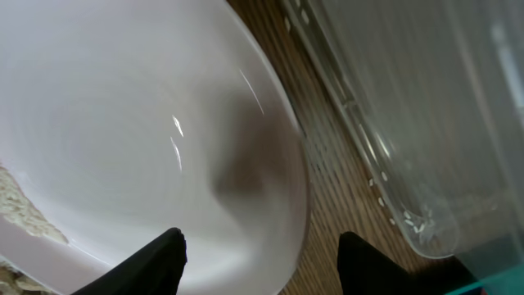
### Is the gripper lined up with the large white plate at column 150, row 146 to within 30mm? (yes/no)
No

### How far should I advance the hand so its fingertips are level with the large white plate? Tell me briefly.
66mm from the fingertips.

